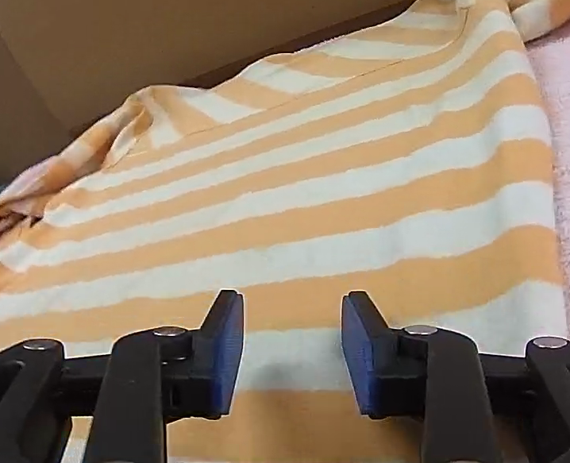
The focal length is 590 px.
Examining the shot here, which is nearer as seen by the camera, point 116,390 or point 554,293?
point 116,390

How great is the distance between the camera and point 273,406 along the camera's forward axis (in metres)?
0.145

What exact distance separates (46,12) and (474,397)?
22.96 inches

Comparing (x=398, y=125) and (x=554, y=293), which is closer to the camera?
(x=554, y=293)

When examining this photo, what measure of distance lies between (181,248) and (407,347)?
176 millimetres

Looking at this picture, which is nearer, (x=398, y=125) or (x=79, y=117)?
(x=398, y=125)

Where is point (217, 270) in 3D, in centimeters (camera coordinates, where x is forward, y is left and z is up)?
(23.0, 2.6, -1.5)

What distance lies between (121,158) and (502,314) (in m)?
0.387

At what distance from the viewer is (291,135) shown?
0.321 meters

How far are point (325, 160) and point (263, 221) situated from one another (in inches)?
1.79

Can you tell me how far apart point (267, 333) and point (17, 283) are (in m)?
0.236

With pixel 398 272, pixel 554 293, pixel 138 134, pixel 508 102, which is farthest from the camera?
pixel 138 134

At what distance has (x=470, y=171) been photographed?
0.674 feet

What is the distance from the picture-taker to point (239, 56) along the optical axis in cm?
51.7

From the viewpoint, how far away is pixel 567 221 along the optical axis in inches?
6.33

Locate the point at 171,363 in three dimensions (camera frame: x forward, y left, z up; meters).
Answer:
(0.102, 0.020, -0.023)

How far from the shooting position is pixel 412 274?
0.577 feet

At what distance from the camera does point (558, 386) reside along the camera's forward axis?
78 mm

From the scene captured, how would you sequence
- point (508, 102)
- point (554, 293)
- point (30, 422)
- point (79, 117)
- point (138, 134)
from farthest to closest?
point (79, 117) > point (138, 134) > point (508, 102) > point (554, 293) > point (30, 422)

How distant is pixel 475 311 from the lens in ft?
0.491

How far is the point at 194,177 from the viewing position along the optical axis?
345 millimetres

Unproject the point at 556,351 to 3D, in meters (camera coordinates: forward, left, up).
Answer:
(0.091, -0.045, -0.021)

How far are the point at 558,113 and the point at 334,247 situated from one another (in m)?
0.105
